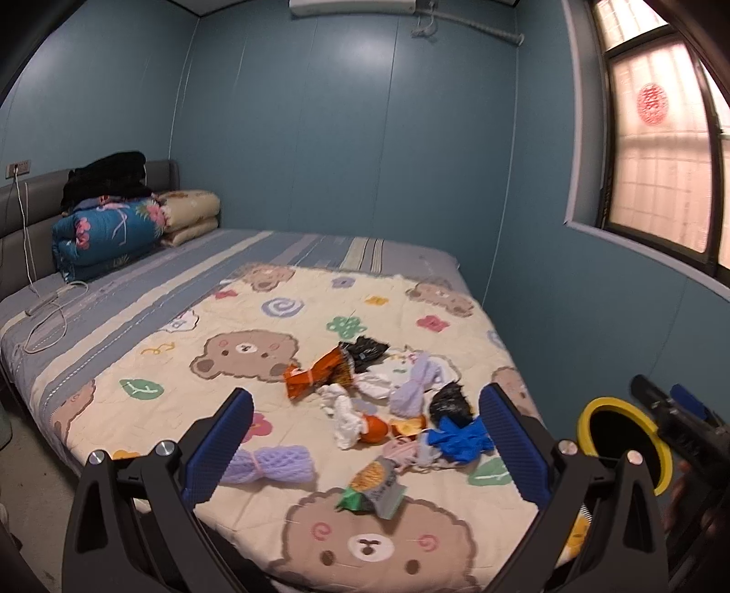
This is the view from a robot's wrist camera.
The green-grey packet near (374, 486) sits 26.2 cm from the camera.
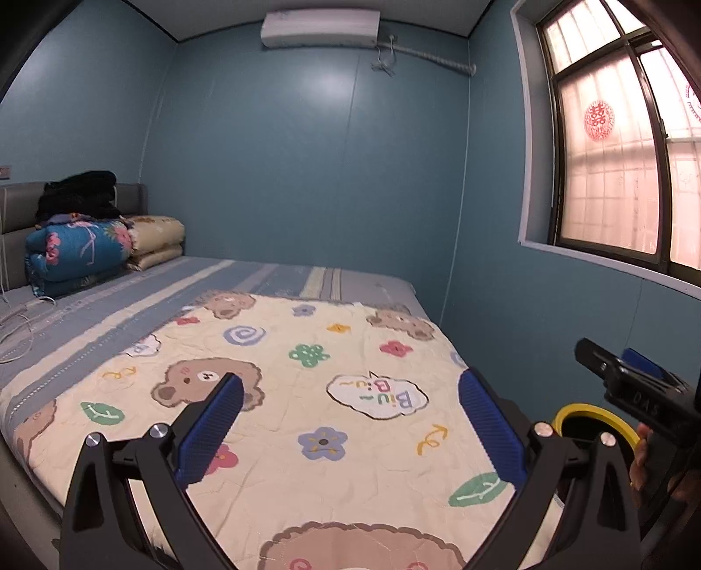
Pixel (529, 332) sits 87.9 cm from the camera.
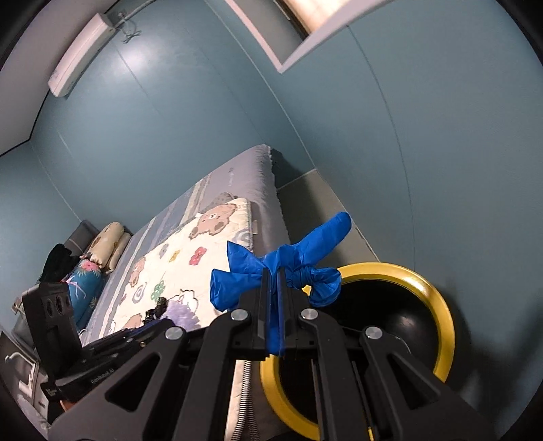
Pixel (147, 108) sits 136.3 cm from the camera.
